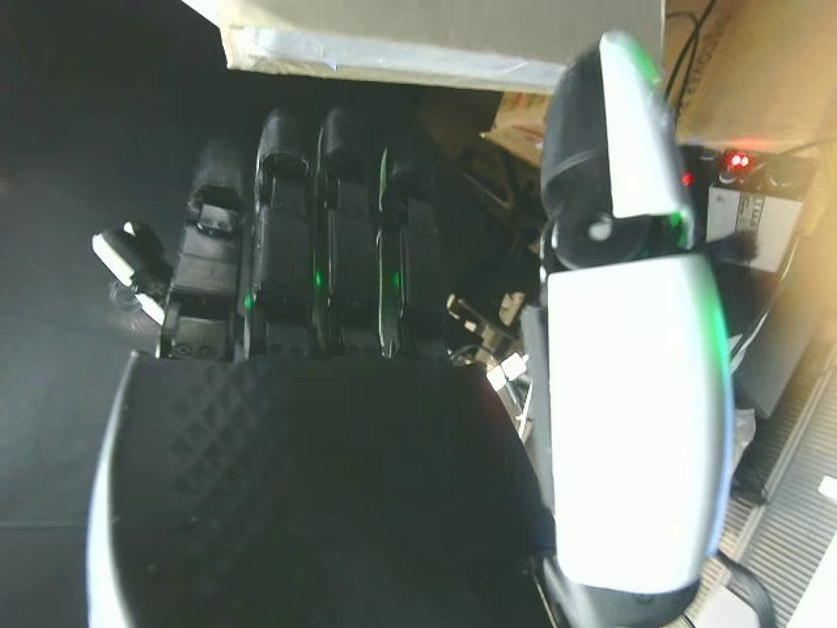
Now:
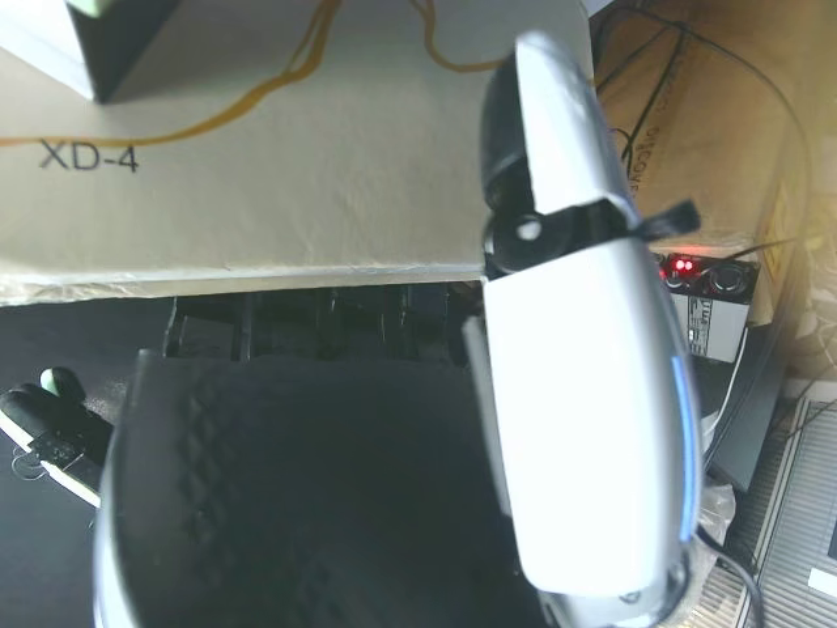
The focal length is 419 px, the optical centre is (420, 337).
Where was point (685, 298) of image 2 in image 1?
[737, 195]
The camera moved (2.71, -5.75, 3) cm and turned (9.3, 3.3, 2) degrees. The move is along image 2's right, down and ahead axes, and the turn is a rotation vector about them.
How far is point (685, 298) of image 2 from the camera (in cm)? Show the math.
Match in image 1: (737, 195)
Lens distortion: too large to triangulate
Depth by eye ≈ 53.4 cm
